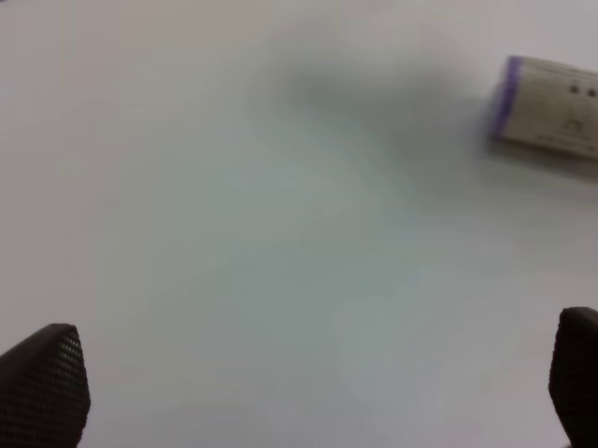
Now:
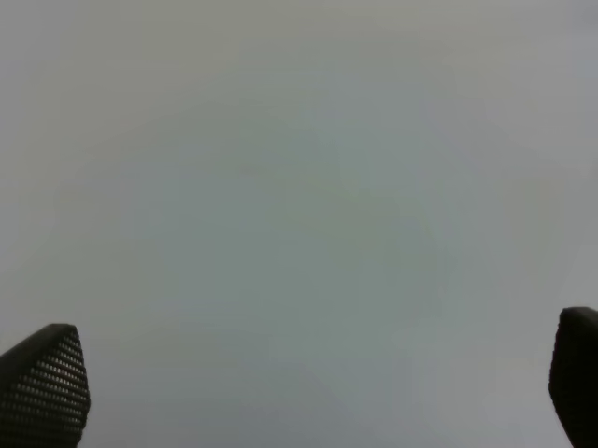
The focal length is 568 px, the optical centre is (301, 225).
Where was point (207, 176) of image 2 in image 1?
[68, 220]
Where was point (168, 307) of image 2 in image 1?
hidden
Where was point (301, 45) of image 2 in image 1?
[137, 66]
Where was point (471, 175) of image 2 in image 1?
[330, 159]
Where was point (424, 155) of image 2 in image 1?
[283, 149]
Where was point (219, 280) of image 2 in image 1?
[104, 323]
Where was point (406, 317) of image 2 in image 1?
[301, 308]
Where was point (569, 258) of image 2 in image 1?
[432, 214]
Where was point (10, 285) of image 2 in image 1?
out of view
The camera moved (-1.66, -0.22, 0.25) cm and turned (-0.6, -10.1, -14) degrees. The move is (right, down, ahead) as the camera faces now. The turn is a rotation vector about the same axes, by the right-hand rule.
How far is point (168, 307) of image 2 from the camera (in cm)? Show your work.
Match in image 1: hidden, so can't triangulate
Depth ≈ 38.7 cm
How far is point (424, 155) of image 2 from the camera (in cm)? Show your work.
Match in image 1: (283, 149)
Lens distortion: small
Corrected for the turn = (283, 149) rotated by (0.6, 10.1, 14) degrees = (403, 152)
Parallax in x = 403 - 424 = -21 px
Pixels from centre = 403 - 301 = 102 px
Depth = (focal length * move right - pixels from centre * move ahead) / parallax = (568 * (-1.66) - 102 * 0.25) / (-21) = (-942.88 - 25.5) / (-21) = -968.38 / (-21) = 46.1 cm
